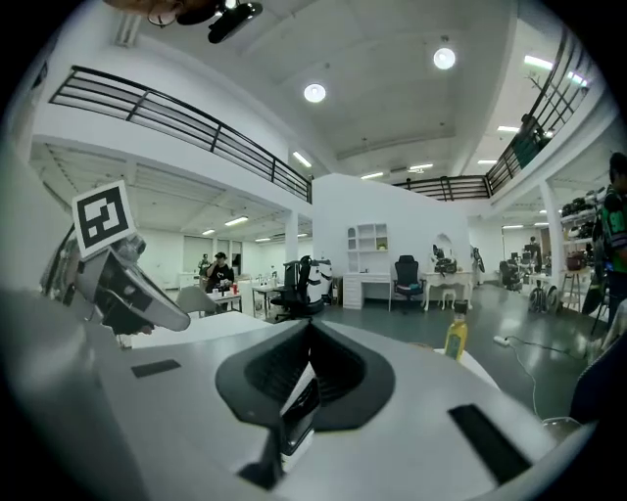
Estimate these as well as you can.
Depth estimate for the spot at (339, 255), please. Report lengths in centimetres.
About 369.2 centimetres.
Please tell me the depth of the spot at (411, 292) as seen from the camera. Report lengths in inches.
About 97.9 inches.
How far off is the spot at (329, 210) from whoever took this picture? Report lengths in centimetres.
About 393.6 centimetres.
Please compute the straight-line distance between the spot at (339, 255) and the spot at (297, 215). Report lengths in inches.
About 59.7 inches.
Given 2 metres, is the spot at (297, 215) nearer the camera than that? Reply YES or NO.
NO.
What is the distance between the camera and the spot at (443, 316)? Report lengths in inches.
About 77.4 inches.
